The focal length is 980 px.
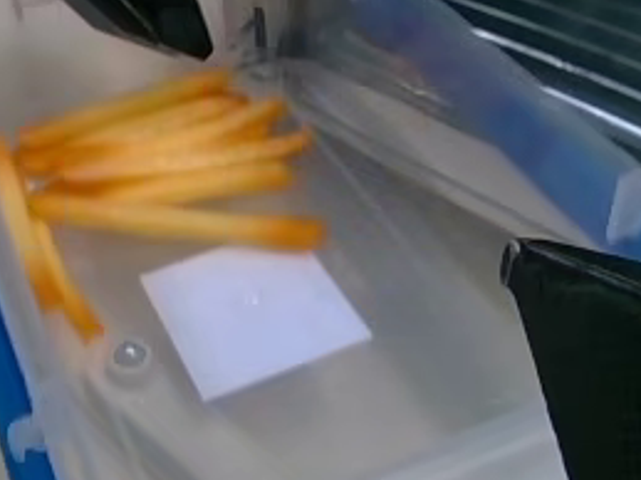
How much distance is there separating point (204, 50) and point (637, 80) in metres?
0.148

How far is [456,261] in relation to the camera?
327 mm

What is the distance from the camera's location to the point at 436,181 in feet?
1.094

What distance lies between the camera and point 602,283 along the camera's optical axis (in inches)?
3.58

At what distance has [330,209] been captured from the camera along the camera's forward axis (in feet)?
1.124

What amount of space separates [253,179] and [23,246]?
84mm

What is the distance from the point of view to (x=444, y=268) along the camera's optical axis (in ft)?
1.061

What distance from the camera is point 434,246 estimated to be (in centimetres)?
33.1

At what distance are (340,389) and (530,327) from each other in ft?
0.615

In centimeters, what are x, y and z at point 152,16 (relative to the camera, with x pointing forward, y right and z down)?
(30.7, -5.4, -7.2)

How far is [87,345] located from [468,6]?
7.84 inches

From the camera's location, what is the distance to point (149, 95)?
329mm

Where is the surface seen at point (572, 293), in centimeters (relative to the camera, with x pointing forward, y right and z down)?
(9.5, 2.2, 0.5)

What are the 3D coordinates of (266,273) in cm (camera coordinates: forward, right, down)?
(31.7, -1.8, 1.0)

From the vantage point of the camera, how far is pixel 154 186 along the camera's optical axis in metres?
0.312

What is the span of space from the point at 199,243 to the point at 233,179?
0.024 meters

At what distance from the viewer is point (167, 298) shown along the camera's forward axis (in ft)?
1.017
